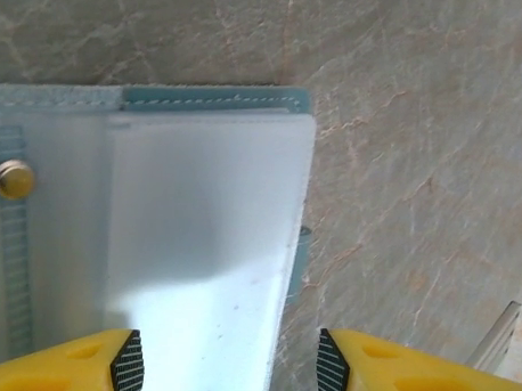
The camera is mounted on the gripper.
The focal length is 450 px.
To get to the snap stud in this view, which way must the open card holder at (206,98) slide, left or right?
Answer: Left
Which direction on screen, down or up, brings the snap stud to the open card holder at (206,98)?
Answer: Up
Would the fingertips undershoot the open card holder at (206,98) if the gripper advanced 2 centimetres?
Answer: Yes
